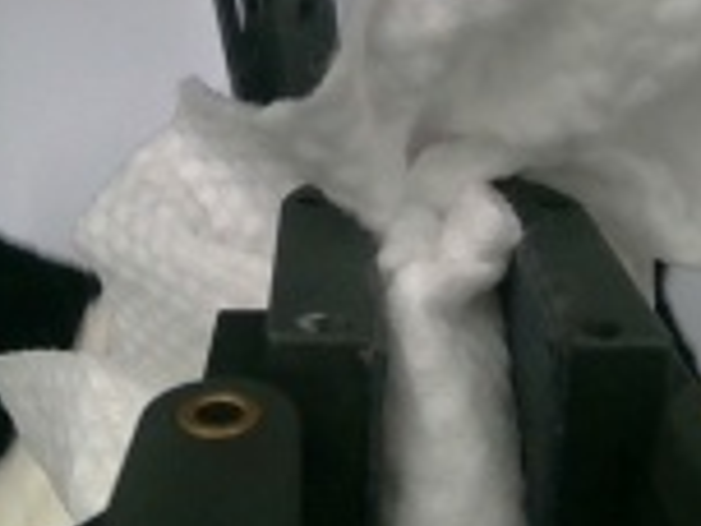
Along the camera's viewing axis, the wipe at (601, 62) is 8.1 centimetres out.
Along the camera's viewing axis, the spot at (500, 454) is 8.4 centimetres out.
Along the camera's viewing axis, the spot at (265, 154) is 9.3 centimetres out.
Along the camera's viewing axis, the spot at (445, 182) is 9.0 centimetres out.
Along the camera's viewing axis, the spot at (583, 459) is 7.6 centimetres out.
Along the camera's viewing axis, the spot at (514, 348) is 8.8 centimetres out.
